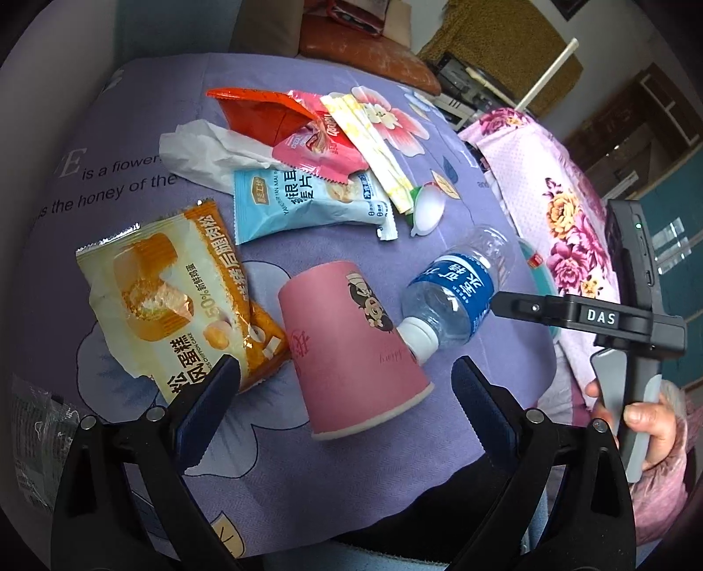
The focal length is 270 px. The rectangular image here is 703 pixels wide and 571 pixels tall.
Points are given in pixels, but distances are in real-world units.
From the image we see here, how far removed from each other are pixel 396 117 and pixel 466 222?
19.9cm

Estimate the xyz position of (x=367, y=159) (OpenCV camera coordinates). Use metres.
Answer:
(0.021, -0.108, 0.212)

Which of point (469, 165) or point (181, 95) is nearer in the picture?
point (181, 95)

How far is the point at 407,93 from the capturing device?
16.78 inches

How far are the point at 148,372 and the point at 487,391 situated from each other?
149mm

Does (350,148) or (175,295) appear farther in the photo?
(350,148)

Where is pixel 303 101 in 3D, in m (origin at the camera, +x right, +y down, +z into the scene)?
(-0.038, -0.174, 0.210)

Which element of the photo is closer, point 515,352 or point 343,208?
point 343,208

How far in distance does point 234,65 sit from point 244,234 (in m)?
0.316

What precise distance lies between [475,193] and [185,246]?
0.377 meters

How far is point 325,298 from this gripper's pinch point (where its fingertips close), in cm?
3.0

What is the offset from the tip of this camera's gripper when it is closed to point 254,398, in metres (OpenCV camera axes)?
(-0.055, 0.035, 0.020)

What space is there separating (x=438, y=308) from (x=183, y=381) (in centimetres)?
15.8

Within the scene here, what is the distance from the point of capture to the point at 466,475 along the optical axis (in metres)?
0.181

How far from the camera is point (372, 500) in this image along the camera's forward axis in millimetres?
148

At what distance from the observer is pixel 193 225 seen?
15.6 cm

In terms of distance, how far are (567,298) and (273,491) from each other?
0.701 feet

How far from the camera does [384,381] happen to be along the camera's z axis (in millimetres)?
118

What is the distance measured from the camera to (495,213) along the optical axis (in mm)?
356

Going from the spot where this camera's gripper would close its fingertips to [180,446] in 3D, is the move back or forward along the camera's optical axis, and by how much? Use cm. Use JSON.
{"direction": "back", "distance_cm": 7.3}

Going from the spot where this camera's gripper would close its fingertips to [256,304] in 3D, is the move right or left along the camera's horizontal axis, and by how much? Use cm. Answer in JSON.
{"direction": "left", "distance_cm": 5.5}

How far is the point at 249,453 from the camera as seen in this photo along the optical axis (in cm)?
13.5

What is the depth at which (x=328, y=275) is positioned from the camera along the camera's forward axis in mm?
143

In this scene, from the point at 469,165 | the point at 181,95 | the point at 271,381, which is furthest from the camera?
the point at 469,165

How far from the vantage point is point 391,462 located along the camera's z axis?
0.544ft

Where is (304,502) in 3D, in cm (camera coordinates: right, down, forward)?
(-2.5, 14.1, 13.3)

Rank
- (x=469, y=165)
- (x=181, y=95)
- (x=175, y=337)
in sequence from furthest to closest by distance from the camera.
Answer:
1. (x=469, y=165)
2. (x=181, y=95)
3. (x=175, y=337)
